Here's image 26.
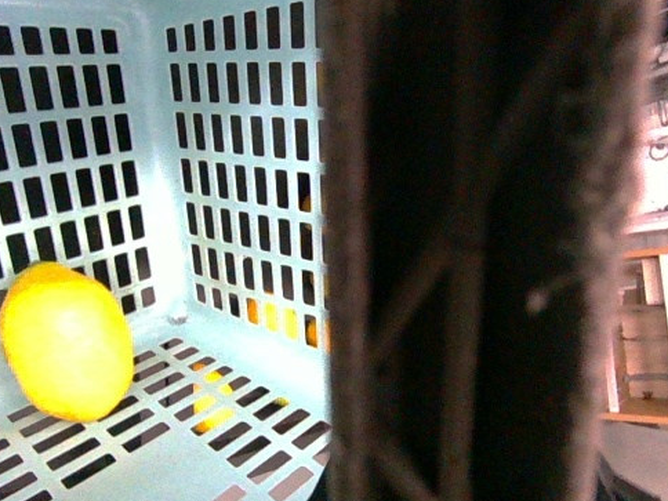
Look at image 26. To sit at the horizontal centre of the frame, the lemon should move right.
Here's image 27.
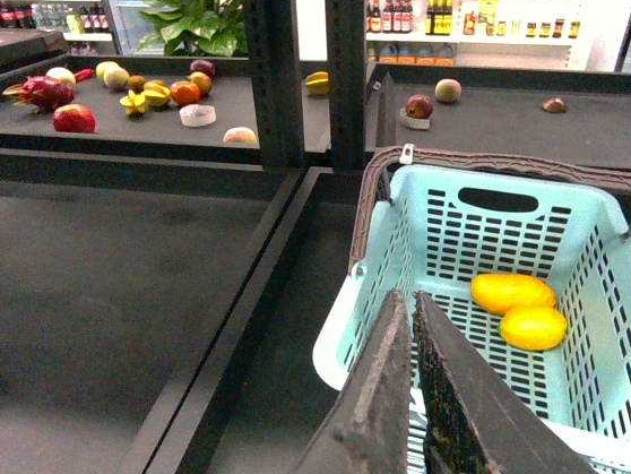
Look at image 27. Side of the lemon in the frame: right.
